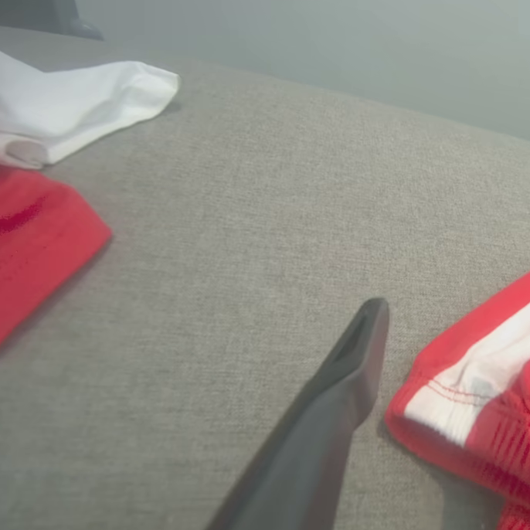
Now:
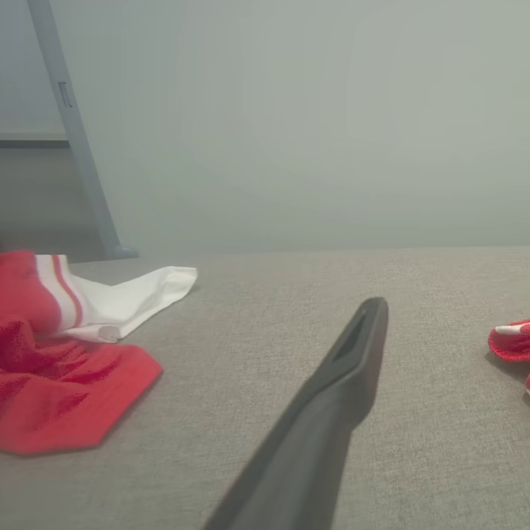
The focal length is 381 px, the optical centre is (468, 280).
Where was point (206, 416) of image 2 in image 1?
[180, 336]
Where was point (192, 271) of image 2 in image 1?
[172, 79]
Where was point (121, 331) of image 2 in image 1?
[50, 153]
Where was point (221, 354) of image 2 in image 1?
[208, 228]
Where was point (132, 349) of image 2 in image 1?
[64, 191]
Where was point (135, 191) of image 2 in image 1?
out of view
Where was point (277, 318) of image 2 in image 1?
[296, 187]
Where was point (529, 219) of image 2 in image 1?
out of view
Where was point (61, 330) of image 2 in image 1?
out of view
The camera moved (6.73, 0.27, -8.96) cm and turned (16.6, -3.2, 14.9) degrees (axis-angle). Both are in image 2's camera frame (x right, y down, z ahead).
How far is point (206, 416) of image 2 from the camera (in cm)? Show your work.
Same point in image 1: (180, 336)
Lens distortion: too large to triangulate
Depth by eye ≈ 20.9 cm
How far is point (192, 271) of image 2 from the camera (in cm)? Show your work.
Same point in image 1: (172, 79)
Lens distortion: too large to triangulate
Depth by eye ≈ 31.7 cm
